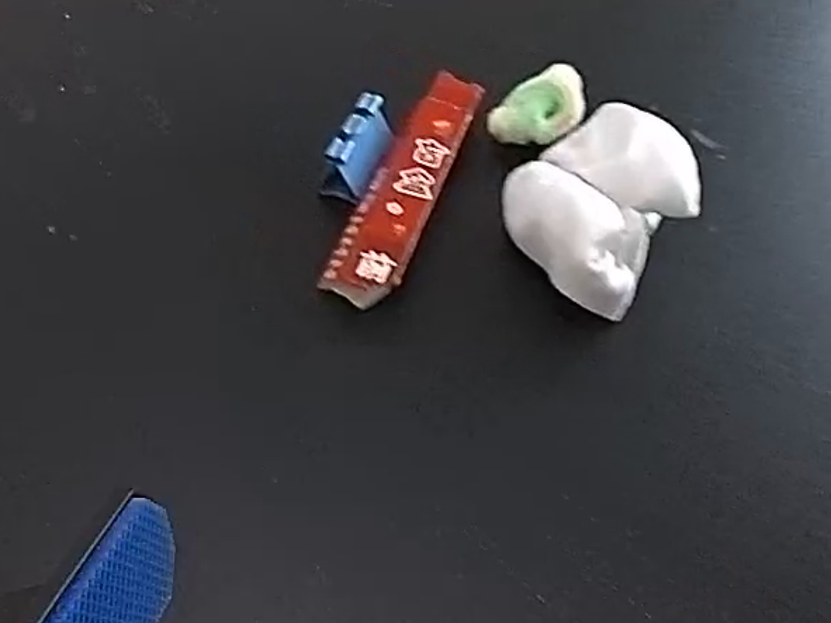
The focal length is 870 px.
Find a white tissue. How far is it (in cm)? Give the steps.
Pixel: (623, 153)
Opposite edges: (581, 126), (699, 195)
Span in the image = √((699 − 581)² + (195 − 126)²) = 137 px
Physical span ≈ 4.2 cm
Distance from the camera = focal length × physical span / span in the image = 870 × 4.2 / 137 = 26.7 cm
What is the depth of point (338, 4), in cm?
34.3
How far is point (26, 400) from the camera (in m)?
0.22
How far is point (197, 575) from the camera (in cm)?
19.5
